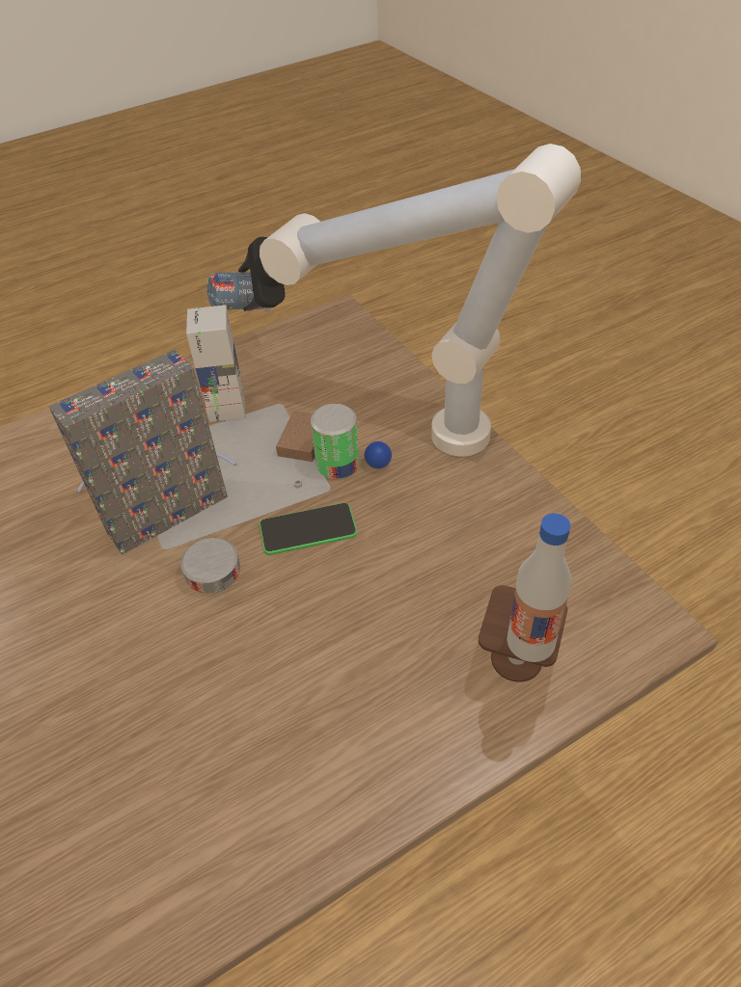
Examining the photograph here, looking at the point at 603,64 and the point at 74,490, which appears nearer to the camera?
the point at 74,490

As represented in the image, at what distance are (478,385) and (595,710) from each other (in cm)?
52.9

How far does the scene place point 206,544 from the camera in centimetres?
119.1

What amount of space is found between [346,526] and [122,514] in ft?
1.121

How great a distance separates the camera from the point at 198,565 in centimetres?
116.4

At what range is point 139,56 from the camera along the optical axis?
13.446 ft

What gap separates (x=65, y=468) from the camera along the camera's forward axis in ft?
4.464

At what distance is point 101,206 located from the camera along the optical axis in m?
3.507

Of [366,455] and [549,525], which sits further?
[366,455]

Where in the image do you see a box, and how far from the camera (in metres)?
(297, 438), 1.352 metres

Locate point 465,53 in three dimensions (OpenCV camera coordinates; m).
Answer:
(0.506, -2.344, 4.170)

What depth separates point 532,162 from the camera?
95.3cm

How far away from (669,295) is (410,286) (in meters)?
0.954

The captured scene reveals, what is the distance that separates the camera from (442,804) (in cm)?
95.0

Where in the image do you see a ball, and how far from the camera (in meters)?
(377, 455), 1.296 meters

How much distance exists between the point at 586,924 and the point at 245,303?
1.345 meters

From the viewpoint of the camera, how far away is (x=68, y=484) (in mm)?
1335

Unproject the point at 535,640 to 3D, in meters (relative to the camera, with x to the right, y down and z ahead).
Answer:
(0.196, 0.175, 0.933)

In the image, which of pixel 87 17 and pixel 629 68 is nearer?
pixel 629 68
